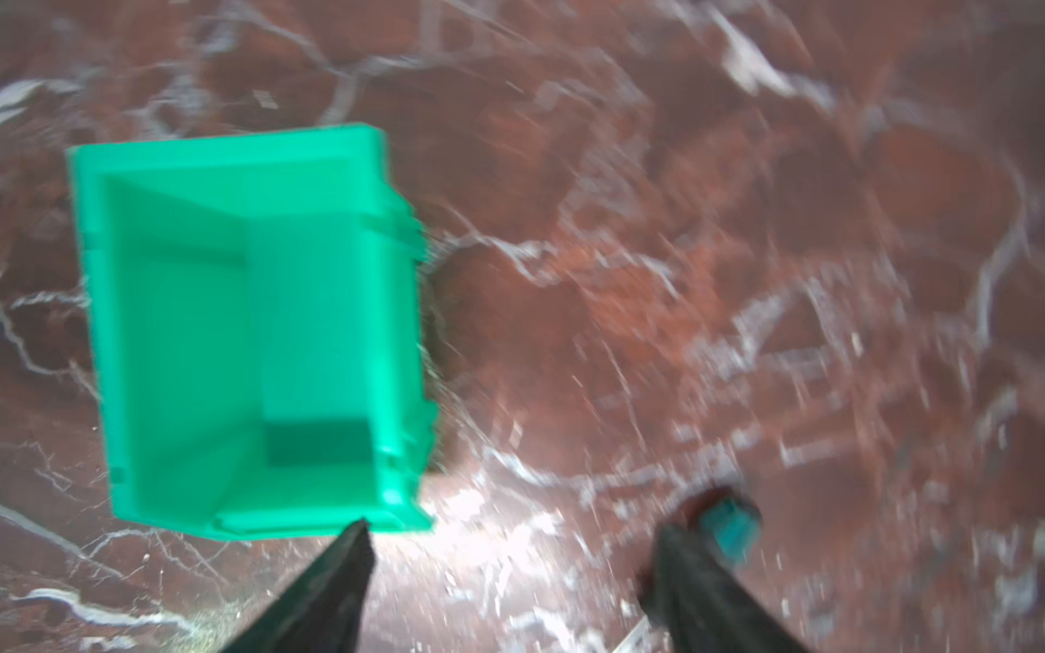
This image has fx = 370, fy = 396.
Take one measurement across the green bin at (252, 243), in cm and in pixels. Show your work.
Physical size ≈ 18.3 cm
Edge pixels: (242, 136), (272, 537)
Size in the image = √((272 - 242)² + (537 - 136)²) = 402 px
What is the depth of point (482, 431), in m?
0.227
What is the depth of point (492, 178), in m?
0.217
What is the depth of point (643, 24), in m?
0.210
